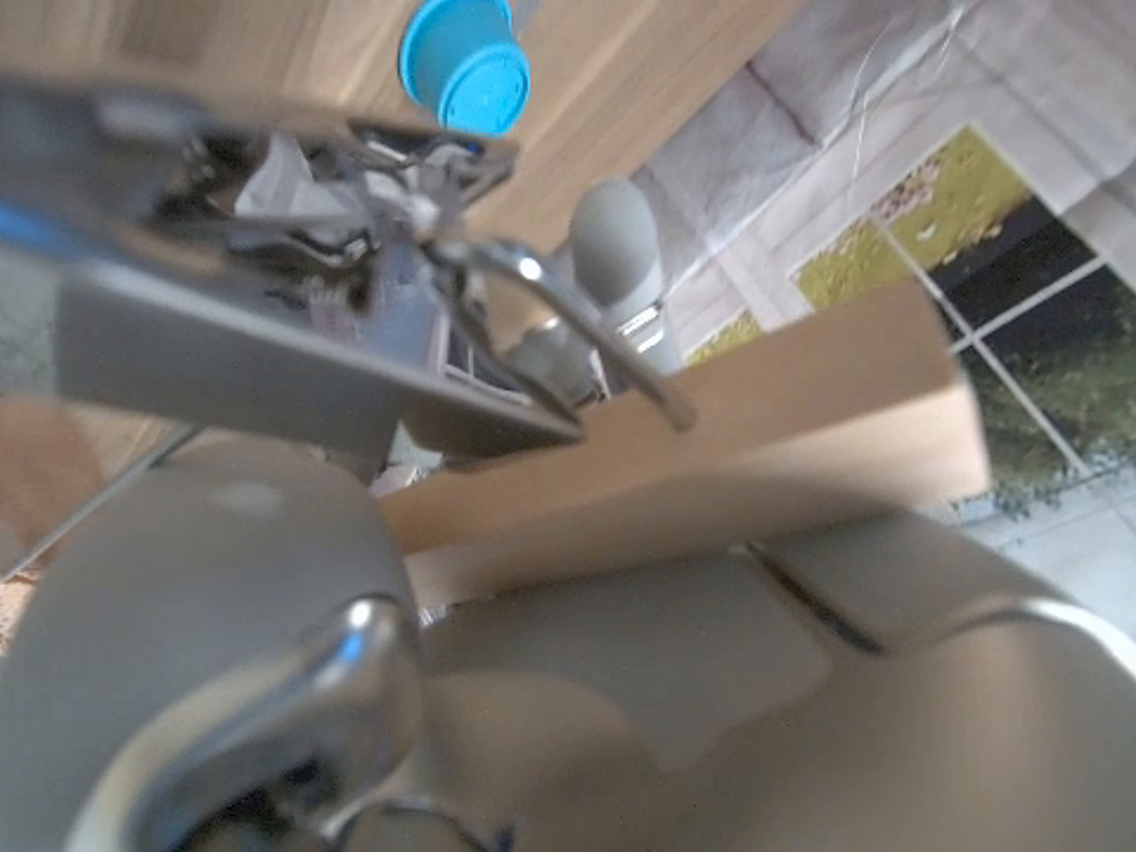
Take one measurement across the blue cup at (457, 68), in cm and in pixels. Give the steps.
Physical size ≈ 7.7 cm
Edge pixels: (398, 68), (528, 68)
Size in pixels = 528 - 398 = 130 px
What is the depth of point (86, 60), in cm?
23.2
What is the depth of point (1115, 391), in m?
0.346
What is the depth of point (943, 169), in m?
0.404
